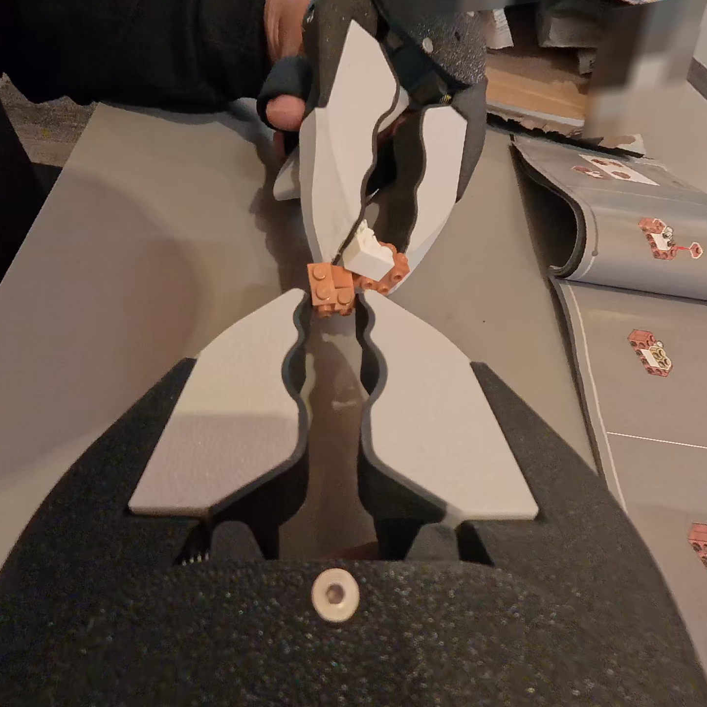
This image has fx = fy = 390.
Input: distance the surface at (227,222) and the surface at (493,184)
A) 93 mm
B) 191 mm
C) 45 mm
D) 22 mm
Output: B)
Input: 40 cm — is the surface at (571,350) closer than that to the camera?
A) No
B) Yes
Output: B)
